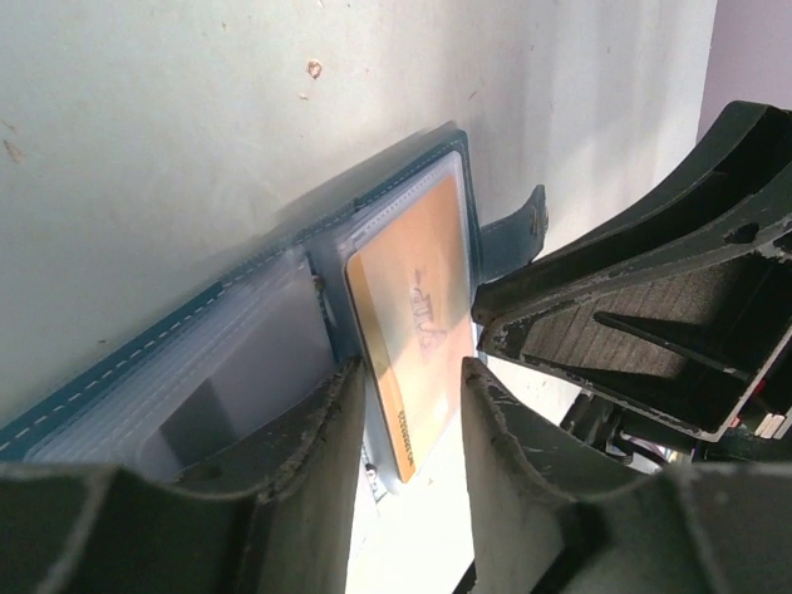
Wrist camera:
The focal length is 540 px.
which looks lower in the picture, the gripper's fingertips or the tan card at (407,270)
the gripper's fingertips
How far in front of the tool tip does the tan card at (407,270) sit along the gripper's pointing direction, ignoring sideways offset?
approx. 0.023 m
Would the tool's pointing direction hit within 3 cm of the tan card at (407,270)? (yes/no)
yes
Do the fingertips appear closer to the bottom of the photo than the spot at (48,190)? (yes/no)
yes
